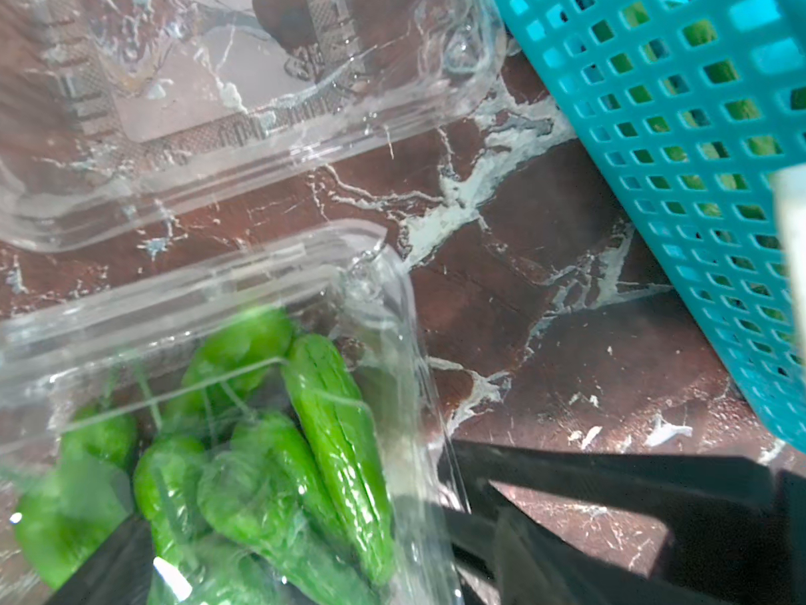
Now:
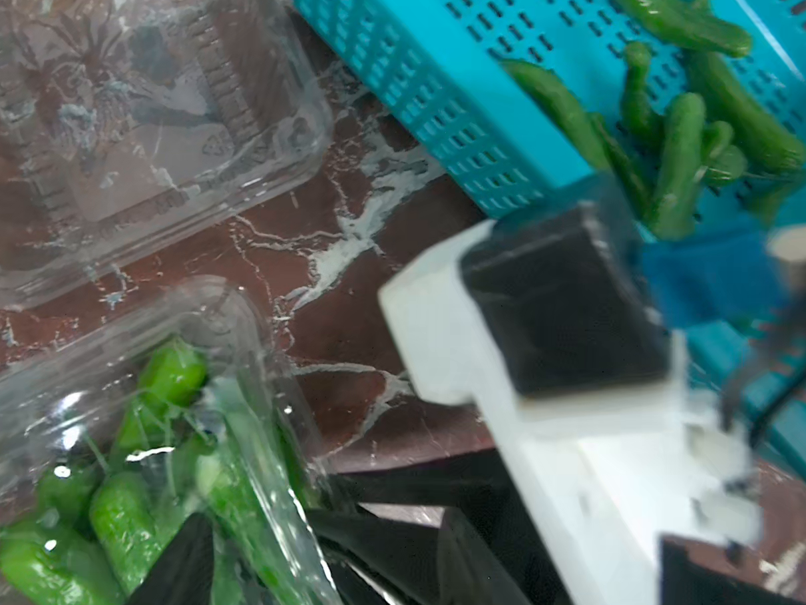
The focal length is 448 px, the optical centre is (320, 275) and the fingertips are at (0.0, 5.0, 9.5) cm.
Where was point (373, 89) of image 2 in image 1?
[509, 17]
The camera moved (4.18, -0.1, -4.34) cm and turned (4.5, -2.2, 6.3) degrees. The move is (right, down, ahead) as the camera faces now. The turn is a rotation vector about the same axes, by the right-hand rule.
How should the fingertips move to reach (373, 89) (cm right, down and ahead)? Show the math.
In image 1: (509, 17)
Lens distortion: small
With the camera's turn undone = (509, 17) rotated by (-4.5, 2.2, -6.3) degrees = (494, 39)
Shift in x = 494 - 373 = 121 px
Pixels from centre = 494 - 320 = 174 px
Depth = (focal length * move right - pixels from centre * move ahead) / shift = (448 * 4.18 - 174 * (-4.34)) / 121 = (1872.64 - (-755.16)) / 121 = 2627.8 / 121 = 21.7 cm
Right of the camera: about 2.6 cm
Down from the camera: about -8.4 cm
From the fingertips = (right, down, depth) - fingertips = (2.6, -8.4, 21.7) - (0.0, 5.0, 9.5) = (2.6, -13.4, 12.2) cm
Between the fingers? no
